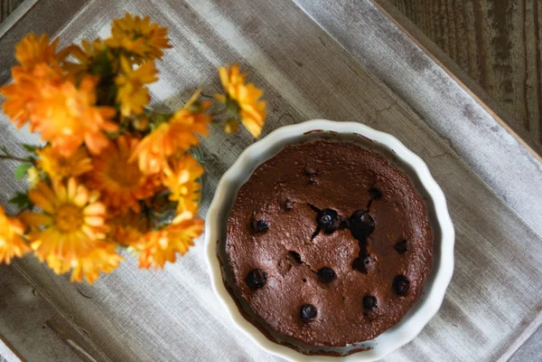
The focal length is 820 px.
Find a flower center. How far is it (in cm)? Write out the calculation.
Pixel: (125, 173)
Edge pixels: (109, 165), (138, 181)
Apparent span = √((138 − 109)² + (181 − 165)²) = 33 px
Real span ≈ 2.1 cm
Distance = focal length × real span / apparent span = 820 × 2.1 / 33 = 52.2 cm
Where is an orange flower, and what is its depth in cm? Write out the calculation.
Pixel: (72, 117)
Edge pixels: (36, 102), (115, 130)
Apparent span = √((115 − 36)² + (130 − 102)²) = 84 px
Real span ≈ 4.8 cm
Distance = focal length × real span / apparent span = 820 × 4.8 / 84 = 46.9 cm
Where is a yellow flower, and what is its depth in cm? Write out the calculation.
Pixel: (65, 221)
Edge pixels: (55, 181), (75, 259)
Apparent span = √((75 − 55)² + (259 − 181)²) = 81 px
Real span ≈ 5.0 cm
Distance = focal length × real span / apparent span = 820 × 5.0 / 81 = 50.6 cm
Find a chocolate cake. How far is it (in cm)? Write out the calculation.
Pixel: (326, 246)
Edge pixels: (263, 329), (389, 163)
Apparent span = √((389 − 263)² + (329 − 163)²) = 208 px
Real span ≈ 17.1 cm
Distance = focal length × real span / apparent span = 820 × 17.1 / 208 = 67.4 cm
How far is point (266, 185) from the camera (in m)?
0.69
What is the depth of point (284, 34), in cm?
74.2
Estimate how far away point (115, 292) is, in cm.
73.0
